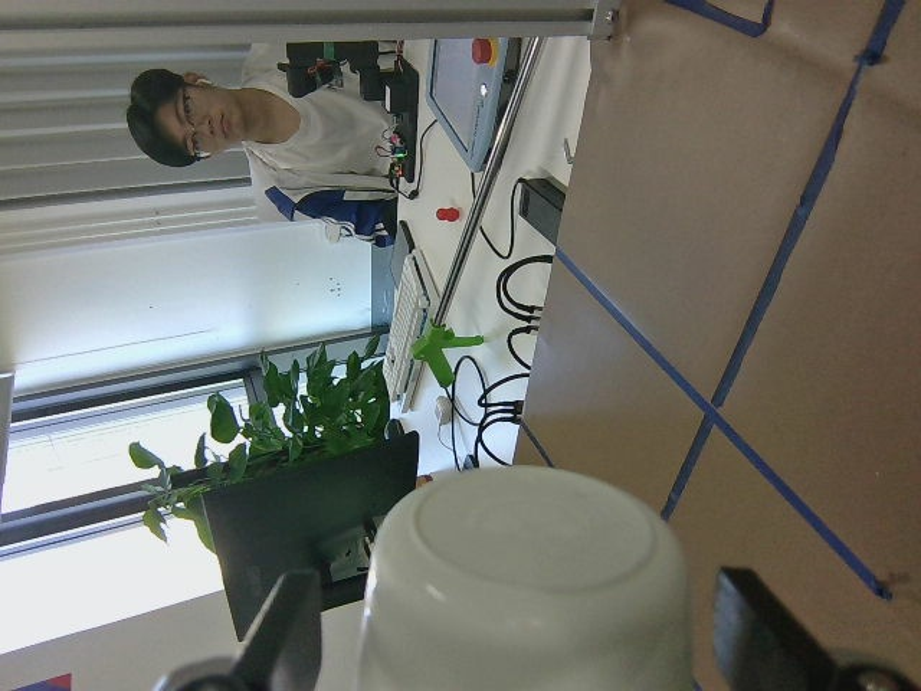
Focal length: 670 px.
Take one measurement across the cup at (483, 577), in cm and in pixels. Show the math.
Physical size ≈ 5.7 cm
Edge pixels: (369, 577), (688, 577)
Size in the image = 688 - 369 = 319 px
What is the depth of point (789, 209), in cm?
40.3
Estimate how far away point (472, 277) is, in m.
1.042
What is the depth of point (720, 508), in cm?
51.1
